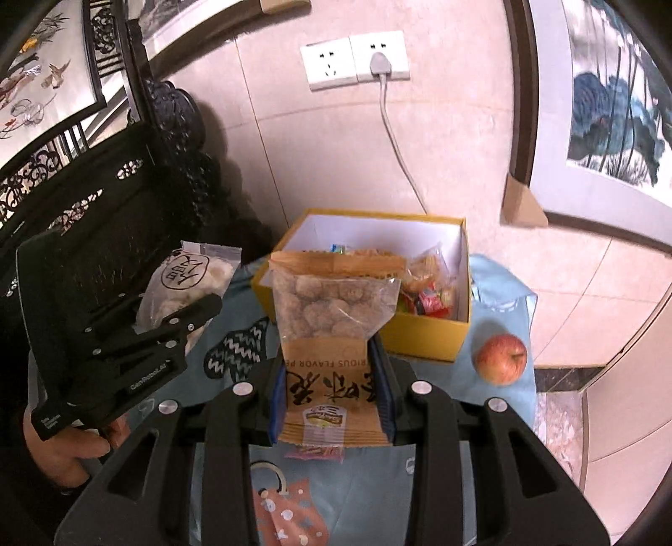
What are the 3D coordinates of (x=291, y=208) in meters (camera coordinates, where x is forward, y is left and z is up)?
(0.571, 0.095, 0.150)

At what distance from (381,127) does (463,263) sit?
26.4 cm

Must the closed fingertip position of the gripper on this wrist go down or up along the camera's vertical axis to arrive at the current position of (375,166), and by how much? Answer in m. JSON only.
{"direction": "up", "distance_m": 0.235}

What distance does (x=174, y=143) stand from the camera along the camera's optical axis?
0.415 m

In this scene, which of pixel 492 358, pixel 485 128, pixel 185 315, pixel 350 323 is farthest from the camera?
pixel 485 128

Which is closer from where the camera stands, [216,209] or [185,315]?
[185,315]

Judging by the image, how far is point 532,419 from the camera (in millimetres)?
248

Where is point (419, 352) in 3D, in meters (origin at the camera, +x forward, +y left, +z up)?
(0.356, -0.128, -0.115)

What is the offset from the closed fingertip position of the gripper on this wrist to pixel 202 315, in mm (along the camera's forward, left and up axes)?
(40, 96, 7)

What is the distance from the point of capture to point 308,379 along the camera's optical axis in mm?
95

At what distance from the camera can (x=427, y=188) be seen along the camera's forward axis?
43.7cm

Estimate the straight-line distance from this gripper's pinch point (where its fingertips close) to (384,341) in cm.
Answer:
25.5

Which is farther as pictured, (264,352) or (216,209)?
(216,209)

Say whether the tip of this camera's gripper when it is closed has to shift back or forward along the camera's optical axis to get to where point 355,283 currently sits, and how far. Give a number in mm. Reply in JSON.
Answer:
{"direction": "back", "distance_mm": 19}

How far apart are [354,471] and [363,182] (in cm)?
48.4

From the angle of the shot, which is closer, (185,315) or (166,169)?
(185,315)

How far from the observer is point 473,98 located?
29.1 centimetres

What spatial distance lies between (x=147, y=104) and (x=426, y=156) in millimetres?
575

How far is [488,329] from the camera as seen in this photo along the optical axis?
38.2 centimetres

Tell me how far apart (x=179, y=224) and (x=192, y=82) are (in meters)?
0.338

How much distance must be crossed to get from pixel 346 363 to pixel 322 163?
0.449 metres

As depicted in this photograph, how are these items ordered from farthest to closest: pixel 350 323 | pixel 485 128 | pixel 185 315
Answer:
pixel 485 128, pixel 185 315, pixel 350 323

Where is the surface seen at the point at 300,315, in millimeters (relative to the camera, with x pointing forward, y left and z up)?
(104, 13, -17)

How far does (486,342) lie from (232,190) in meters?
0.617

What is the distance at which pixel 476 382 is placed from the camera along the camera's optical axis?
32.3cm

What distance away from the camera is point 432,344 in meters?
0.329

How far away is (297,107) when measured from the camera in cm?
39.5
